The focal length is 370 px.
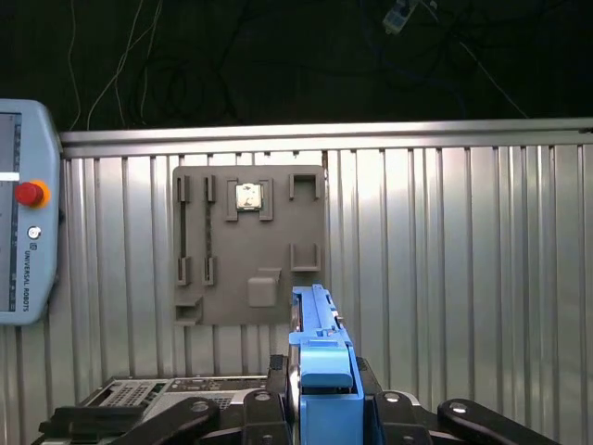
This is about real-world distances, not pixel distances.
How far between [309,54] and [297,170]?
0.995 m

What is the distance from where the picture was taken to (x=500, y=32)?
1.332 m

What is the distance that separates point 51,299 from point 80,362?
9.7 cm

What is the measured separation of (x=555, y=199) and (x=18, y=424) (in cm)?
82.2

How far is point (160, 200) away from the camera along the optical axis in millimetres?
509

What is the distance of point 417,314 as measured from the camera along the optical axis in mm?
512

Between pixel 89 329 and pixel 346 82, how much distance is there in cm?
116.3

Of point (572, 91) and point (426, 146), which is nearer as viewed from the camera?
point (426, 146)

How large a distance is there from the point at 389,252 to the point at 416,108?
100.4cm

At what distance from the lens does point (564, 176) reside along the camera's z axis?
1.677 feet

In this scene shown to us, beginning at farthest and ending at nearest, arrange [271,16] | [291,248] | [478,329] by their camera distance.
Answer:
[271,16]
[478,329]
[291,248]

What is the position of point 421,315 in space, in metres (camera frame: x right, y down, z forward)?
(0.175, 0.124, 0.512)

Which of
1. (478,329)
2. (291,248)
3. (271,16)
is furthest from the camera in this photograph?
(271,16)

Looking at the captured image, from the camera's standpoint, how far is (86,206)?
1.669ft

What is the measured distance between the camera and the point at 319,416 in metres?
0.115

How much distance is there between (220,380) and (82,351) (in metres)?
0.202

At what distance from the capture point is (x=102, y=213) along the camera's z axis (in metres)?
0.509

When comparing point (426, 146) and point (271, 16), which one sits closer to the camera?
point (426, 146)

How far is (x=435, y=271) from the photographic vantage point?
20.14 inches

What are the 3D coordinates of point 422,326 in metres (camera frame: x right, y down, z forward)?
(0.177, 0.139, 0.512)

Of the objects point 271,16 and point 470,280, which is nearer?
point 470,280

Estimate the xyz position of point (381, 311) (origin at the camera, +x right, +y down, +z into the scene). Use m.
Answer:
(0.119, 0.118, 0.512)

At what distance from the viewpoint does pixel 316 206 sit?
0.503 metres
